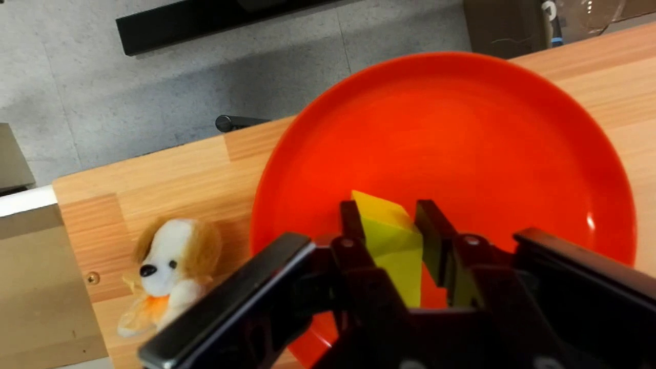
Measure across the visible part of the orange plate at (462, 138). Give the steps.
Actual span ~ 15.1 cm
Opposite edges: (274, 150), (618, 160)
Apparent span = sqrt((618 - 274)**2 + (160 - 150)**2) = 344 px
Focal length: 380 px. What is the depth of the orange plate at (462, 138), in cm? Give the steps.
Distance = focal length * actual span / apparent span = 380 * 15.1 / 344 = 16.7 cm
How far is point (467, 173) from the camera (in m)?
0.179
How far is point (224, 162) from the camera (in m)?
0.209
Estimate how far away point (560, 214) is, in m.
0.174
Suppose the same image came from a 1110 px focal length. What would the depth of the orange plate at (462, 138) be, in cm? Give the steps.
Distance = focal length * actual span / apparent span = 1110 * 15.1 / 344 = 48.7 cm
